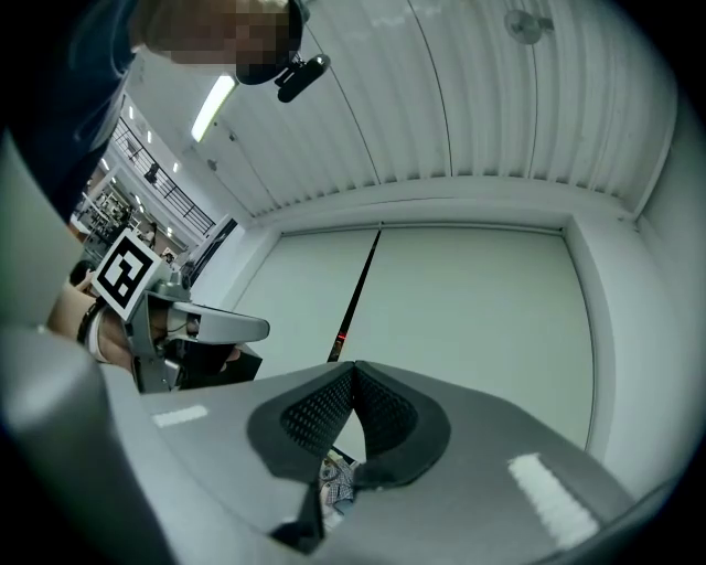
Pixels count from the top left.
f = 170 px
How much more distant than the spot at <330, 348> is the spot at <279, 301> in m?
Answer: Around 0.51 meters, I think.
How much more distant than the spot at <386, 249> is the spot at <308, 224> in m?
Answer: Around 0.65 meters, I think.
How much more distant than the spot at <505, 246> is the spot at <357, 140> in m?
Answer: Around 0.26 meters, I think.
